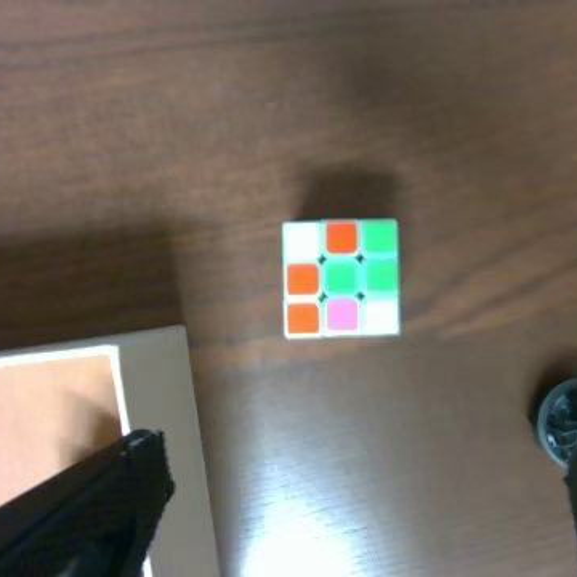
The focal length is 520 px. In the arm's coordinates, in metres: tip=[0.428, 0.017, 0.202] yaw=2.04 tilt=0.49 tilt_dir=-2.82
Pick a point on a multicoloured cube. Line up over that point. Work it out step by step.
Multicoloured cube: pixel (340, 254)
Going straight down, the gripper lands at: (335, 366)
Error right in the image ≈ 0.001 m
Error up in the image ≈ 0.060 m
Image right, in the arm's axes = (cos(yaw), sin(yaw)) = (cos(2.04), sin(2.04)) = (-0.452, 0.892)
Image up, in the arm's axes = (-sin(yaw), cos(yaw)) = (-0.892, -0.452)
Move = error right × image right + error up × image up = 0.001 × (-0.452, 0.892) + 0.060 × (-0.892, -0.452) = (-0.054, -0.026) m
Target = tip + move = (0.428, 0.017) + (-0.054, -0.026) = (0.374, -0.009) m
Distance to move = √((-0.054)² + (-0.026)²) = 0.060 m
Lined up already (within 0.02 m)? 0.060 ≥ 0.02, so no
